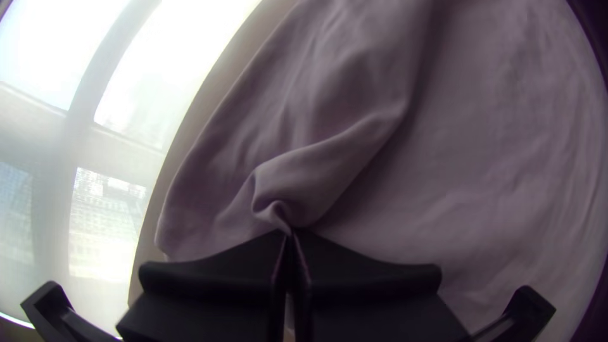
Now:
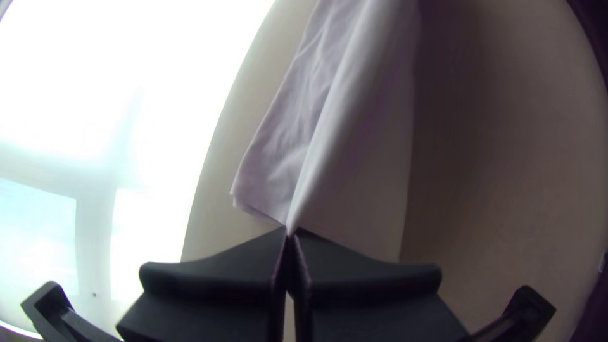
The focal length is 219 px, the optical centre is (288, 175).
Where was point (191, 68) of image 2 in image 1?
[173, 23]
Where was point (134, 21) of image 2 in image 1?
out of view
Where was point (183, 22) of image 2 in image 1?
out of view
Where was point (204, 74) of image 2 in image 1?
[189, 33]
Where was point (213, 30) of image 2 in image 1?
out of view
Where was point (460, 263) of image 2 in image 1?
out of view
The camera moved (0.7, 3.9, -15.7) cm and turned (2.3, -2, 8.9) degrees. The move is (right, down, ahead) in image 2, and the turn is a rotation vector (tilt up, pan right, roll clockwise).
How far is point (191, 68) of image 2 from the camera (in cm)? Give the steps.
Same point in image 1: (173, 23)
Lens distortion: too large to triangulate
Depth ≈ 44.6 cm
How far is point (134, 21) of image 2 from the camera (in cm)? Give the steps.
Same point in image 1: out of view, so can't triangulate
Depth ≈ 30.4 cm
